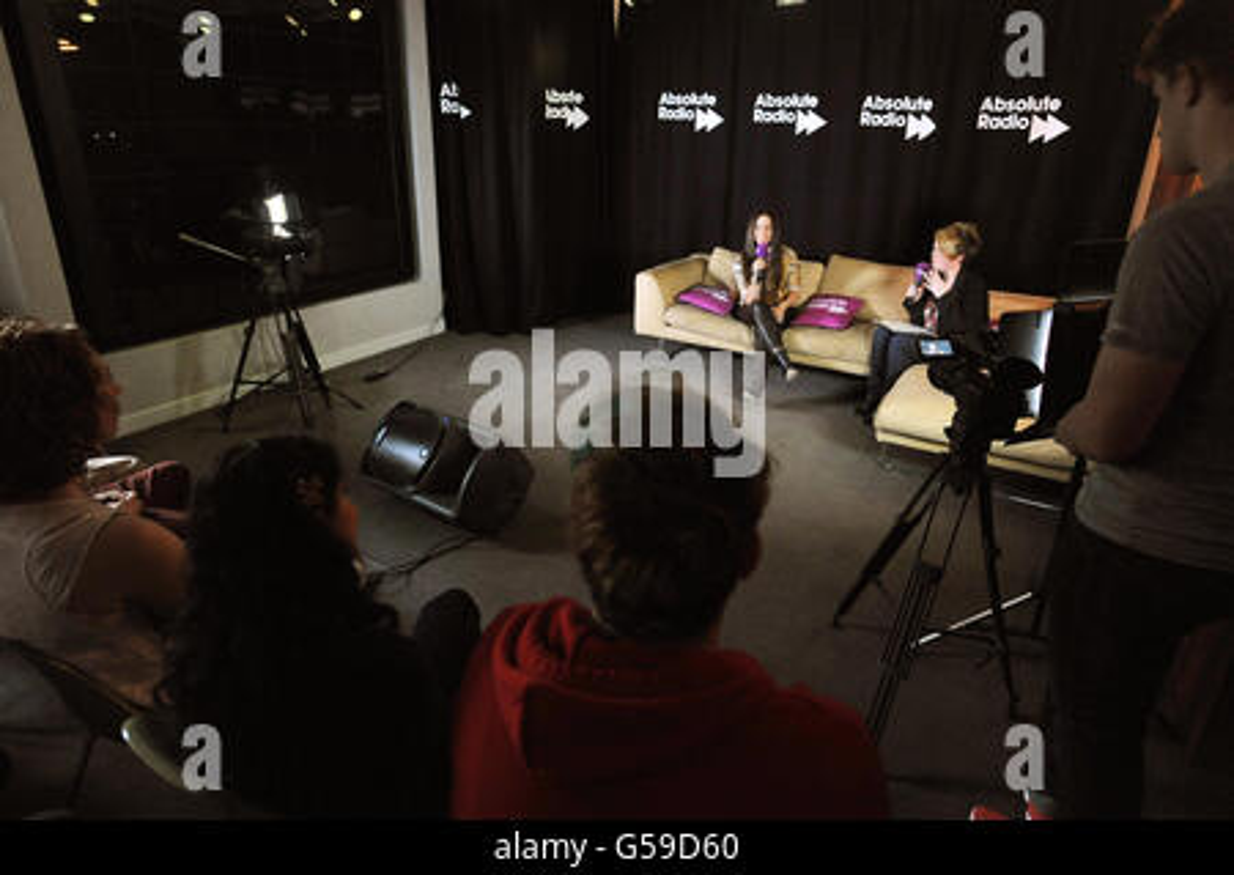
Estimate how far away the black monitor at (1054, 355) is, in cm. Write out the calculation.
Endpoints: (1054, 303), (1054, 424)
Real span ≈ 27.3 cm
Apparent span = 424 − 303 = 121 px
Focal length ≈ 760 px
Depth = focal length × real span / apparent span = 760 × 27.3 / 121 = 171.5 cm
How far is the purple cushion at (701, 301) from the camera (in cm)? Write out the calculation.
Endpoints: (677, 295), (732, 311)
Real span ≈ 38.5 cm
Apparent span = √((732 − 677)² + (311 − 295)²) = 57 px
Depth = focal length × real span / apparent span = 760 × 38.5 / 57 = 513.3 cm
